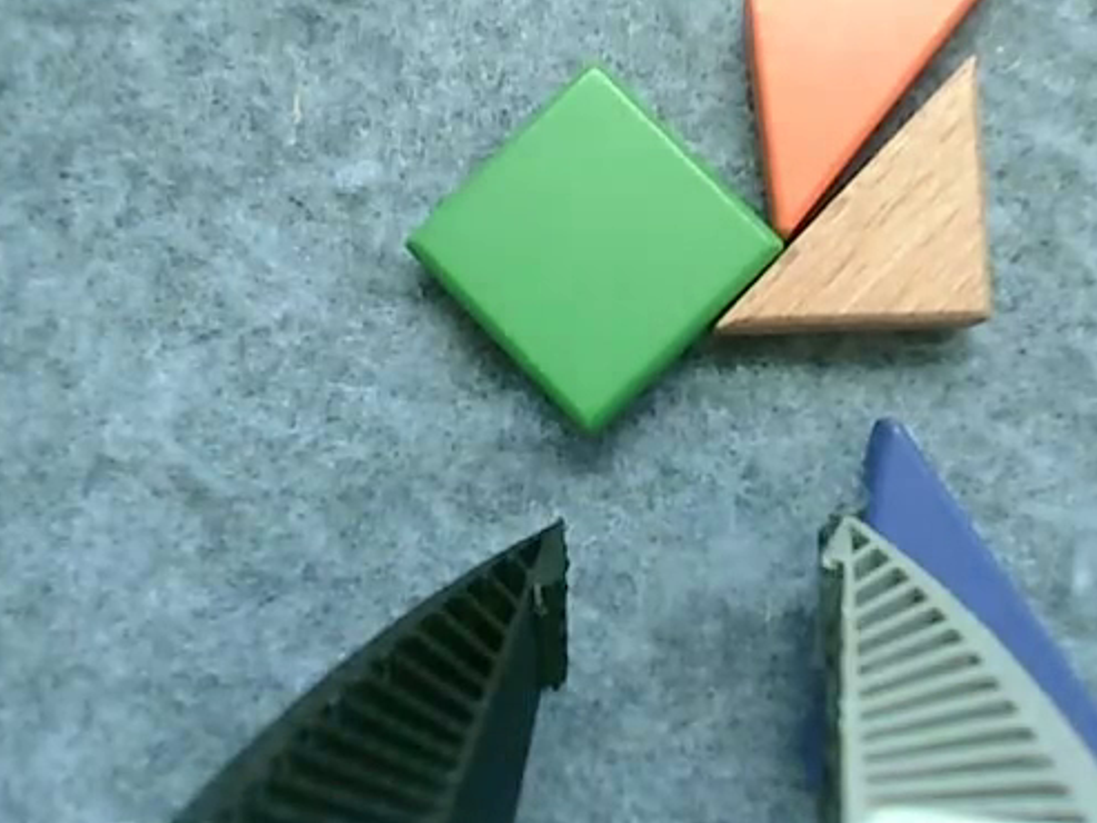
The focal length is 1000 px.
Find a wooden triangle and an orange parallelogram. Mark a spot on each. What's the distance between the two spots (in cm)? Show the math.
Wooden triangle: at (891, 232), depth ≈ 12.7 cm
Orange parallelogram: at (877, 7), depth ≈ 12.9 cm
Gap in the image plane ≈ 2.9 cm
Depth gap = 12.9 − 12.7 = 0.2 cm
Distance = √(gap in the image plane² + depth gap²) = √(2.9² + 0.2²) = 2.9 cm
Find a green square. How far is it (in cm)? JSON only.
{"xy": [595, 243], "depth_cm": 12.8}
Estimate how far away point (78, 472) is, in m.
0.137
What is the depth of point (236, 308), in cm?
13.8
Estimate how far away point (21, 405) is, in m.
0.138
